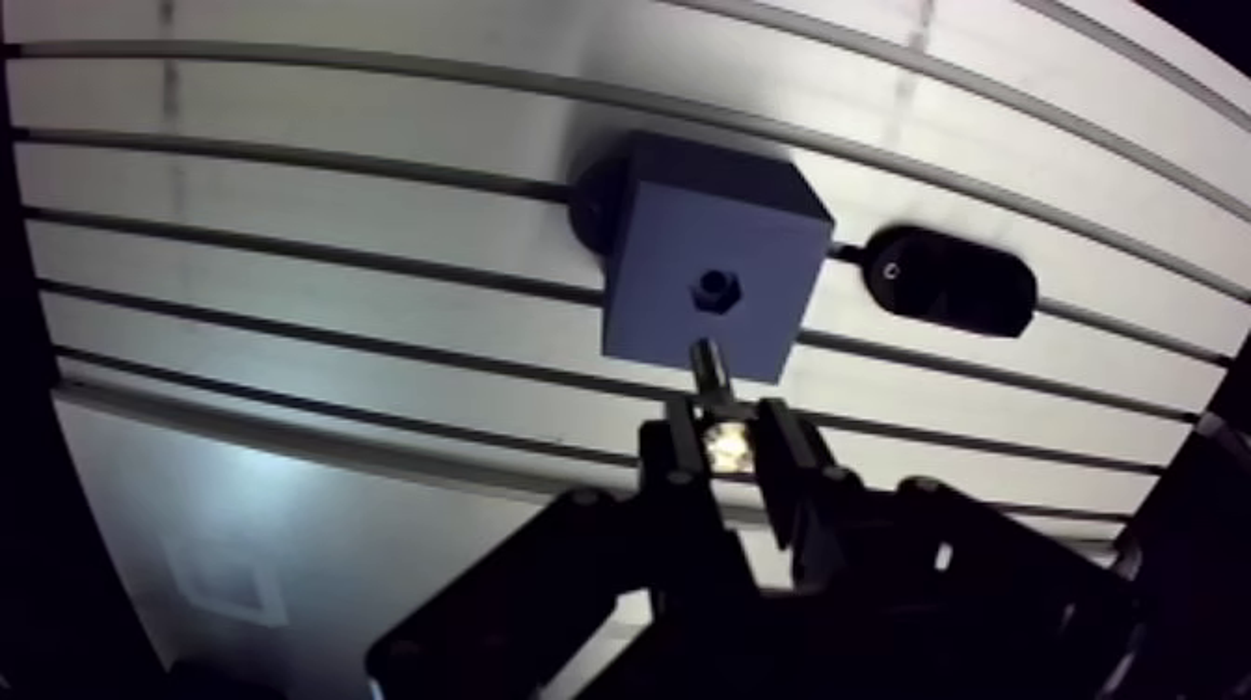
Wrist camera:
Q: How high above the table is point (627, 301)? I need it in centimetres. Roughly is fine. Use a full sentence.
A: Point (627, 301) is 7 centimetres above the table.
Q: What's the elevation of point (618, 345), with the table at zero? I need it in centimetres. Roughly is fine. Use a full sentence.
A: Relative to the table, the height of point (618, 345) is 7 centimetres.
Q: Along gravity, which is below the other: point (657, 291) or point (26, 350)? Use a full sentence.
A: The one that's lower is point (26, 350).
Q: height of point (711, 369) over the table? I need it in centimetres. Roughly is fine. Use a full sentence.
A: Measured up from the table, point (711, 369) is at 15 centimetres.
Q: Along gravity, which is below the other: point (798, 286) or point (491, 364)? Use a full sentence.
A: Of point (798, 286) and point (491, 364), point (491, 364) is lower.
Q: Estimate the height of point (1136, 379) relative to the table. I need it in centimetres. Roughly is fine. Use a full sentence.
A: Relative to the table, the height of point (1136, 379) is 0 centimetres.
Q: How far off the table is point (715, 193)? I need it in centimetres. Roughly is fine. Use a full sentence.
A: Relative to the table, the height of point (715, 193) is 7 centimetres.
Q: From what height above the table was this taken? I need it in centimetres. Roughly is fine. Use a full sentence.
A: The lens's height over the table is 31 centimetres.
